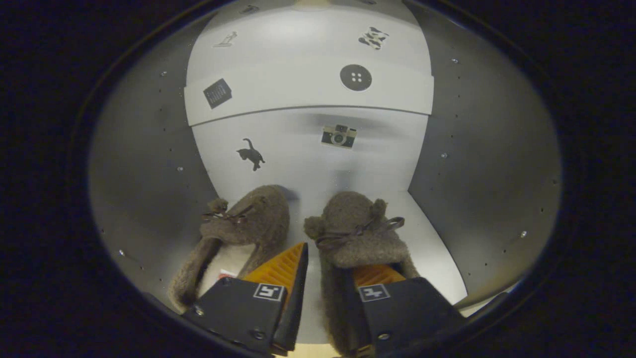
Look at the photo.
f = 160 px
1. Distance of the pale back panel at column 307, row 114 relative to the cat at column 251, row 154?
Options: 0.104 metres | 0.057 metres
0.104 metres
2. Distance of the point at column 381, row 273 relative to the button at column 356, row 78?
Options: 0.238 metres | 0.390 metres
0.238 metres
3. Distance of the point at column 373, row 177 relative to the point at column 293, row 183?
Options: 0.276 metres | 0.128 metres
0.128 metres
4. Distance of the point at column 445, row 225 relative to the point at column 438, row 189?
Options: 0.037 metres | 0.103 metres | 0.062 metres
0.062 metres
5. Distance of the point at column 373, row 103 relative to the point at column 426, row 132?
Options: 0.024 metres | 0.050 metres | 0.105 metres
0.105 metres
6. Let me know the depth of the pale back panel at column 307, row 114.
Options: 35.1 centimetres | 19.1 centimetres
19.1 centimetres
